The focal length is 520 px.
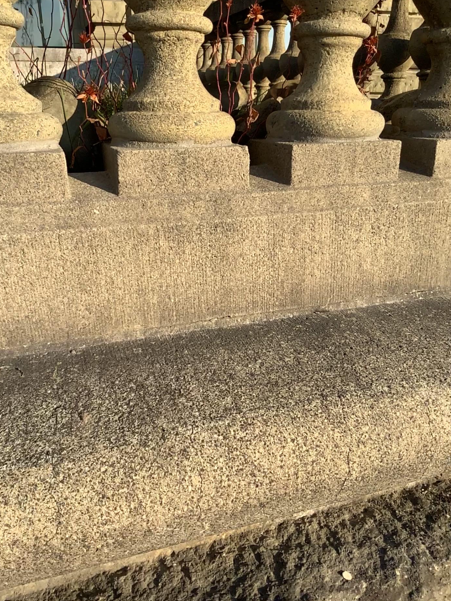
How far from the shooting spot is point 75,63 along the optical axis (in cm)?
85

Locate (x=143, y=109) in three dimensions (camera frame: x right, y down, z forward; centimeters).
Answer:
(-11, -26, 71)

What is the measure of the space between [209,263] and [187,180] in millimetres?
121

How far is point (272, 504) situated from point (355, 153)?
53 centimetres

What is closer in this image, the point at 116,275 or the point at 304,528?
the point at 116,275

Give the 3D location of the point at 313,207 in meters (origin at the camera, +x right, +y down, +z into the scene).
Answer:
(0.13, -0.14, 0.78)

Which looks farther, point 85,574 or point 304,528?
point 304,528

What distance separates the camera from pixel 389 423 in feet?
2.07

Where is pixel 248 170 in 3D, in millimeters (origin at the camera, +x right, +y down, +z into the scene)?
(36, -207, 822)

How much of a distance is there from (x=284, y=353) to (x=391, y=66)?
1.97 metres

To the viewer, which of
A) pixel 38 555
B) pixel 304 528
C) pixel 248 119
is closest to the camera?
pixel 38 555

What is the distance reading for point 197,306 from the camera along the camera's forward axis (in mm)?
765

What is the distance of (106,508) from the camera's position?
0.53 meters

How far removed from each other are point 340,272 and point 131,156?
37 centimetres

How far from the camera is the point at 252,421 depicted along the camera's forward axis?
601 millimetres

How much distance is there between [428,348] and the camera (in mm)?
746

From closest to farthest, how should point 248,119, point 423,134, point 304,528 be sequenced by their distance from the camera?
point 304,528
point 423,134
point 248,119

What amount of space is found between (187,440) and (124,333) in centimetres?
23

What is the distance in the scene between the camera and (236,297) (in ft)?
2.56

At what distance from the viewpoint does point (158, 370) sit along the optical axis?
0.67 m

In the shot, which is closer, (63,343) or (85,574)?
(85,574)

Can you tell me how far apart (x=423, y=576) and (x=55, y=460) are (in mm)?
540

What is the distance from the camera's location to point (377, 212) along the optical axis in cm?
81
